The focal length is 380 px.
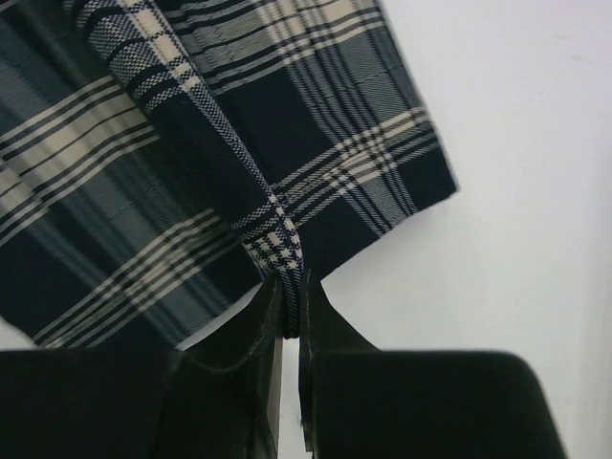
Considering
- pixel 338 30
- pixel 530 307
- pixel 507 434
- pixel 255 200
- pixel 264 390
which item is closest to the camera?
pixel 507 434

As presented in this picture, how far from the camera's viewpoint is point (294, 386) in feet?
0.148

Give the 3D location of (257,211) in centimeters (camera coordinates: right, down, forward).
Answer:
(-2.0, -0.8, 15.1)

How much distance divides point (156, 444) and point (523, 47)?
322 mm

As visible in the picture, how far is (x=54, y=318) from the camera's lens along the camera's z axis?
182 millimetres

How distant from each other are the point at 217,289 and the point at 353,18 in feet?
0.535

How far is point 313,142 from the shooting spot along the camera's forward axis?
0.203m

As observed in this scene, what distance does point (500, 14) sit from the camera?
25.8 centimetres

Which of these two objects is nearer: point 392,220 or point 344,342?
point 344,342

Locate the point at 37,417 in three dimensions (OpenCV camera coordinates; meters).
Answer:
(-0.022, 0.015, 0.030)

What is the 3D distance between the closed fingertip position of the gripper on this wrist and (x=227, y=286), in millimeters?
66

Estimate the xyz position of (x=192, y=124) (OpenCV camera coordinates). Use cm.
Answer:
(-4.6, -4.3, 15.0)

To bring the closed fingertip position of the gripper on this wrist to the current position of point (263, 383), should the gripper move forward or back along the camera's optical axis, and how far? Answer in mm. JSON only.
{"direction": "back", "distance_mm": 85}

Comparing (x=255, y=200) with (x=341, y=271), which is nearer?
(x=255, y=200)

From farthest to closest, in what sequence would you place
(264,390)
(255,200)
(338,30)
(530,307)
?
(530,307) > (338,30) > (255,200) > (264,390)

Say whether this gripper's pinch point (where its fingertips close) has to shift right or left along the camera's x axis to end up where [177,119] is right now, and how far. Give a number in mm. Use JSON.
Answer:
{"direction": "left", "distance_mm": 47}

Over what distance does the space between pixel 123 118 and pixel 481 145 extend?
21.9 centimetres

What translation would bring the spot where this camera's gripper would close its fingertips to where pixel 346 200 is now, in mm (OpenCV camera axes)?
(26, -37, 58)

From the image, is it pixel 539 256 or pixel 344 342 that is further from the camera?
pixel 539 256

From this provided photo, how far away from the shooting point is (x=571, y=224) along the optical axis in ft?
0.906

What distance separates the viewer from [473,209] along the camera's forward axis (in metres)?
0.255

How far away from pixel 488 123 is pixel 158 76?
21.2cm

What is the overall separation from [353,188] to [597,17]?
24.4 cm

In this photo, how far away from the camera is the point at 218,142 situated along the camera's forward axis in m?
0.152

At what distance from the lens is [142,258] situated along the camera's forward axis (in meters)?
0.191

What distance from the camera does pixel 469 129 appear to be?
0.251 metres

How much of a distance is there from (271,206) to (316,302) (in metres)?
0.057
